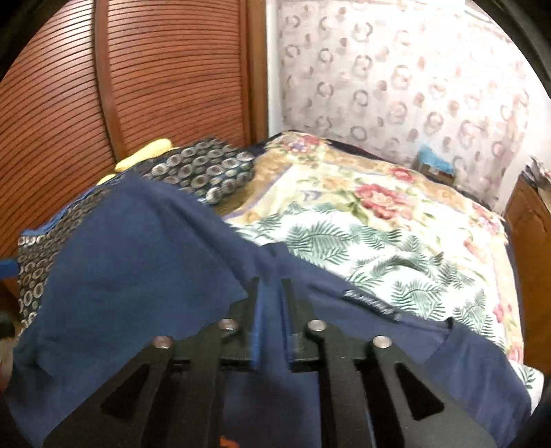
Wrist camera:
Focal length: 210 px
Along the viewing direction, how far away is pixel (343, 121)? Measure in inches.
62.4 inches
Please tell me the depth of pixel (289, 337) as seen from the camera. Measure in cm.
7.3 centimetres
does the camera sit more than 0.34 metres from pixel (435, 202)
yes
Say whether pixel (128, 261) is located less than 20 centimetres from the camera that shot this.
yes
